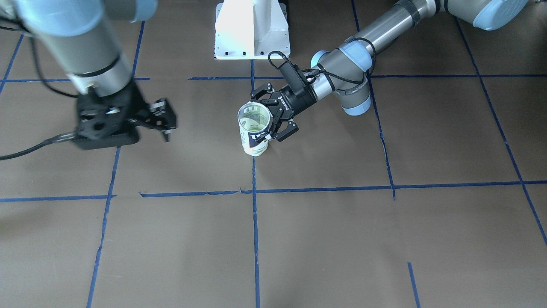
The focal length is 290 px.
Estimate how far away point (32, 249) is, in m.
0.750
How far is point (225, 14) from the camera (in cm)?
99.7
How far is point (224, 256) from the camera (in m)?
0.761
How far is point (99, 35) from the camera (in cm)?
35.5
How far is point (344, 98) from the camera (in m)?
0.748
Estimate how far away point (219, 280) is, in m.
0.736
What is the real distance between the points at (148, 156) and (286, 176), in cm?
40.8
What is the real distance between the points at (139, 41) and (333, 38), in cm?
69.3
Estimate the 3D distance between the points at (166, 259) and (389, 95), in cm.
84.8
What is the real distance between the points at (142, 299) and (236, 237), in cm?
26.2
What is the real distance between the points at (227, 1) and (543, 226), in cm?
115.1
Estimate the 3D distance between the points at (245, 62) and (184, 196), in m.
0.502
